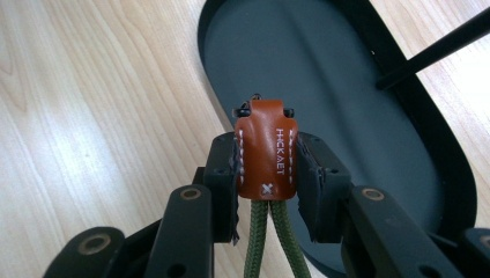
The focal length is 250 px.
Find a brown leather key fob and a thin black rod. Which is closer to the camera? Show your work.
Brown leather key fob: at (266, 152), depth ≈ 9.3 cm
Thin black rod: at (433, 46), depth ≈ 16.5 cm
Compare the depths: 9.3 < 16.5
Closer: brown leather key fob
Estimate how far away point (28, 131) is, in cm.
23.1
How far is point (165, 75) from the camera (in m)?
0.236
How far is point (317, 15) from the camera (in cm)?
24.1
